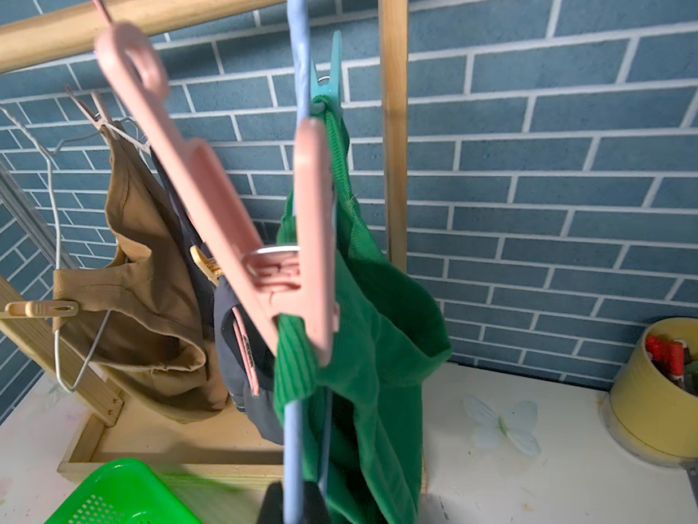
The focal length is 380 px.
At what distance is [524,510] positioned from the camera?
53.2cm

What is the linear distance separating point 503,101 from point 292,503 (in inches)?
17.16

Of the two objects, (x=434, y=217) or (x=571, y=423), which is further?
(x=571, y=423)

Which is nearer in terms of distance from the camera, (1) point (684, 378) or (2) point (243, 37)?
(2) point (243, 37)

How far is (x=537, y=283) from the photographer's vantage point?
1.865ft

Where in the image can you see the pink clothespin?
[289, 280]

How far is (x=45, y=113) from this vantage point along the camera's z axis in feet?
1.83

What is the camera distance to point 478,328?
64.8 cm

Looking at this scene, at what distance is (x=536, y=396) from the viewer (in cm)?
64.7

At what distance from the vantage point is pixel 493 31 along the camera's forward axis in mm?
390

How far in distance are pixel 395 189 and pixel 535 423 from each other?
45.2 centimetres

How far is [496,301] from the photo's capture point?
0.60 m

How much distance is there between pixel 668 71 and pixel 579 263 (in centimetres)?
21.5

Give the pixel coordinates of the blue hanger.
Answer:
(298,47)

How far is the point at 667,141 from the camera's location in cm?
43.1

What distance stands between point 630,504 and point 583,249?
0.31 meters

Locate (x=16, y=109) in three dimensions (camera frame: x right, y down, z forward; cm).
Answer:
(-56.2, -24.1, 56.6)

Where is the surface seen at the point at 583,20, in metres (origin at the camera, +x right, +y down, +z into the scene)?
(0.195, -0.192, 0.376)

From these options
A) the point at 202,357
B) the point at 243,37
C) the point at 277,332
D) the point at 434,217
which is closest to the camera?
the point at 277,332
